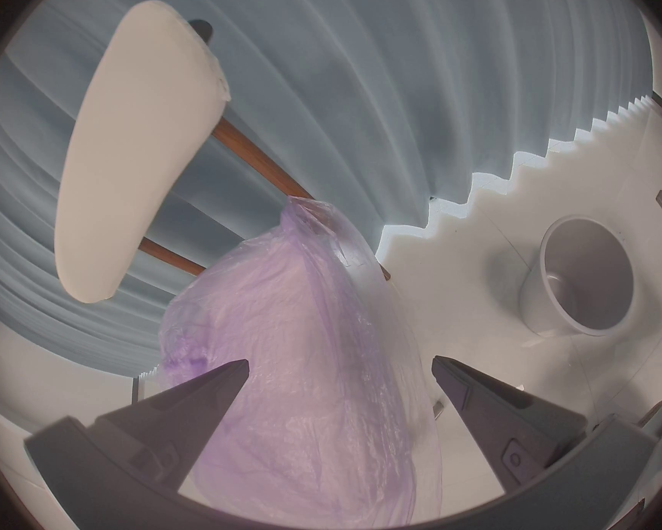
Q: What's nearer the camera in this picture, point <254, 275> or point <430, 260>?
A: point <254, 275>
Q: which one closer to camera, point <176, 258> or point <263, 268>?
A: point <263, 268>
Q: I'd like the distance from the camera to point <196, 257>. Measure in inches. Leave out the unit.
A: 17.2
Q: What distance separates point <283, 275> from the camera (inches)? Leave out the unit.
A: 9.6
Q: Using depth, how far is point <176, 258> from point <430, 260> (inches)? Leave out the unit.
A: 27.4
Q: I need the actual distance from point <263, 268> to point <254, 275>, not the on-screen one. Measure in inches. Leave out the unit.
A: 0.8
